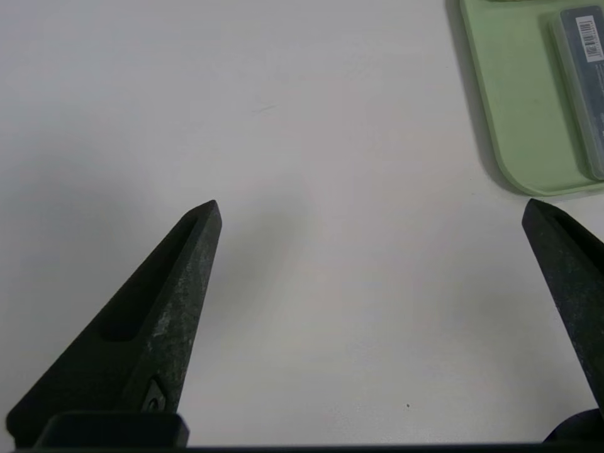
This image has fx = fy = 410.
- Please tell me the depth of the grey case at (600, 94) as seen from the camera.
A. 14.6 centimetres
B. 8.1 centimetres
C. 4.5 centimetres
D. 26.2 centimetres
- D
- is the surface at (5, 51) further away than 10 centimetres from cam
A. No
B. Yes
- B
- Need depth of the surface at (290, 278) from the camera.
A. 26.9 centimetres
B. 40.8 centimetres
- A
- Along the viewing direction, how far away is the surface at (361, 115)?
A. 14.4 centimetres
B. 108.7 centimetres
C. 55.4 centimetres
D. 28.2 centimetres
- D
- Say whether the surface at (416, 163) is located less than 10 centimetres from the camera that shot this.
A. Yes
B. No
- B
